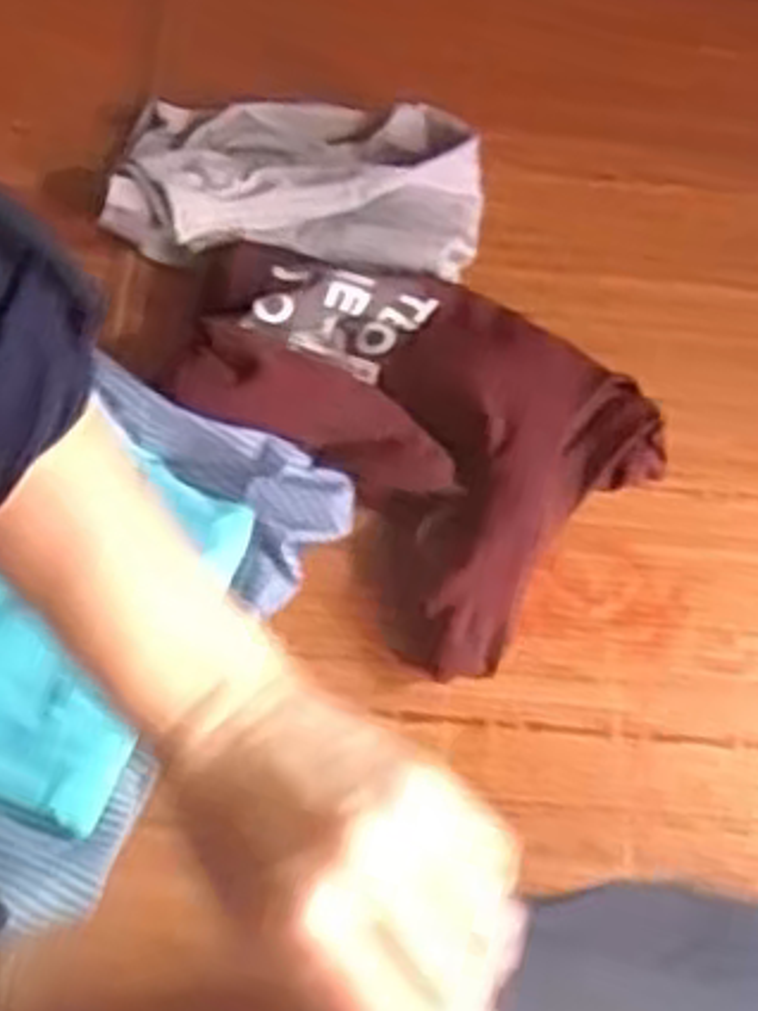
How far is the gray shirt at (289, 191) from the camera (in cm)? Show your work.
Edge pixels: (107, 176), (483, 196)
Real size ≈ 21.9 cm
Size in pixels = sqrt((483 - 107)^2 + (196 - 176)^2) = 377 px
Focal length ≈ 1440 px
Depth = focal length * real size / size in pixels = 1440 * 21.9 / 377 = 83.6 cm
